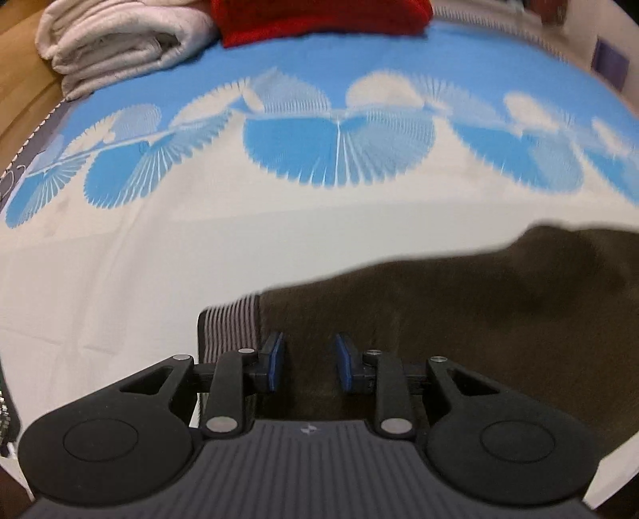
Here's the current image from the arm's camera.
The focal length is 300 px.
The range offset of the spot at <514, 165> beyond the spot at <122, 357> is 9.8 cm.
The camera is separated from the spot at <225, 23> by 53.7 cm.
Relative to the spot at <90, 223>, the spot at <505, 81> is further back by 15.1 cm.
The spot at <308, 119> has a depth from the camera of 37.9 cm.
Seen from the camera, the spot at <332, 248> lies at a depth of 26.9 cm.
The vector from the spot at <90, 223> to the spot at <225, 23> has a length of 60.4 cm.
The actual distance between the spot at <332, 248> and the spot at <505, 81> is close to 61.0 cm.
